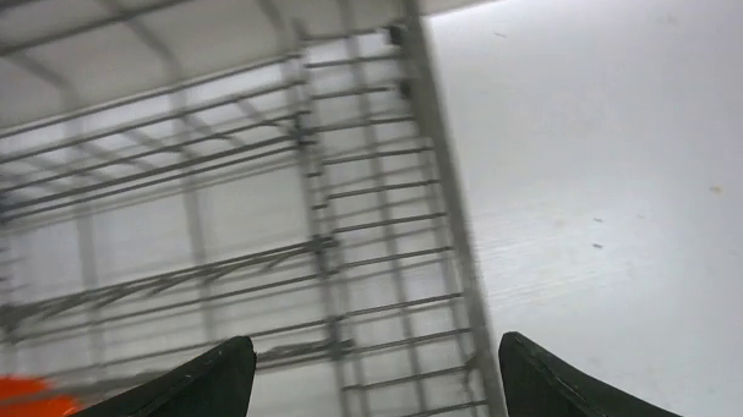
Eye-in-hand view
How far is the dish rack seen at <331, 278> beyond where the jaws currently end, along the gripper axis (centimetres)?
20 cm

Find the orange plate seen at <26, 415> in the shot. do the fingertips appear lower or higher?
higher

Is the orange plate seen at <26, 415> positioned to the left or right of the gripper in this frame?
left

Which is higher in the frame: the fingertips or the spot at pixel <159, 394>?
the fingertips

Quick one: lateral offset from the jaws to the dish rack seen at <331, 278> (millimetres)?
49 mm left

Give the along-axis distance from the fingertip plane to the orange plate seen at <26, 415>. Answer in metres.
0.08 m

